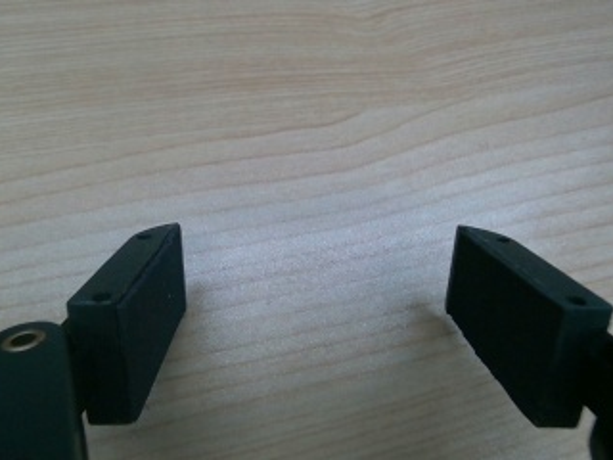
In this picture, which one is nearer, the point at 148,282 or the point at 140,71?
the point at 148,282

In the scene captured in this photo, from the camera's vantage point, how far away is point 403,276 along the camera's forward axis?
0.378 feet

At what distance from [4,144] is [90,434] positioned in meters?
0.093

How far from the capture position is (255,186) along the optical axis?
12.4 cm

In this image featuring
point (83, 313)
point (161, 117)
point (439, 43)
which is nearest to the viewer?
point (83, 313)

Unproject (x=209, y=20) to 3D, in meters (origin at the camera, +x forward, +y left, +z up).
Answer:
(0.158, 0.037, 0.081)

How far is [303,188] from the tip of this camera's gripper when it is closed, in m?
0.023

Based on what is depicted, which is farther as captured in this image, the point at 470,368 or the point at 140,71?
the point at 140,71

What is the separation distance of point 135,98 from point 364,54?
0.084m

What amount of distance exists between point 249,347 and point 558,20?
0.177 metres

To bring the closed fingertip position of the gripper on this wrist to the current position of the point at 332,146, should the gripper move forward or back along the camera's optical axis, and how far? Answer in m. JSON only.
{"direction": "forward", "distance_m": 0.020}

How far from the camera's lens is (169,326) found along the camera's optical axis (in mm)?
82

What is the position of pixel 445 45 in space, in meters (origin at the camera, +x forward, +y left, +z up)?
(0.161, -0.052, 0.070)

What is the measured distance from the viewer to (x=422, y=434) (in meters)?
0.097

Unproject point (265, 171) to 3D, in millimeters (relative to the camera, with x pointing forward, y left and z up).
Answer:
(127, 13, 18)

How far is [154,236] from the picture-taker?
0.271 ft

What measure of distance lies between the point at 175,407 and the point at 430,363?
6.2 centimetres

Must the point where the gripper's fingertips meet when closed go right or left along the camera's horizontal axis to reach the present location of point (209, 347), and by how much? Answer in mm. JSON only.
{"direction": "left", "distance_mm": 26}

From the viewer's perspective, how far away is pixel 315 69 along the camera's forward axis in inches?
5.89

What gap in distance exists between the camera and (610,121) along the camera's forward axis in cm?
14.9

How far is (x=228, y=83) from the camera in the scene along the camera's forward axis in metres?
0.143

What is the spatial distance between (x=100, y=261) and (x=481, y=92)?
0.137 meters

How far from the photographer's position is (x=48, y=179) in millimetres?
120

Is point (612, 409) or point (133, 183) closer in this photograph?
point (612, 409)

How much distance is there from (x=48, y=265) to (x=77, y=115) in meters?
0.053

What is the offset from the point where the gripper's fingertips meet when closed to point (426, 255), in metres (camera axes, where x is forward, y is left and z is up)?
(0.005, -0.032, 0.000)

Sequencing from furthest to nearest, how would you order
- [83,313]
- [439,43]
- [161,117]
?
[439,43]
[161,117]
[83,313]
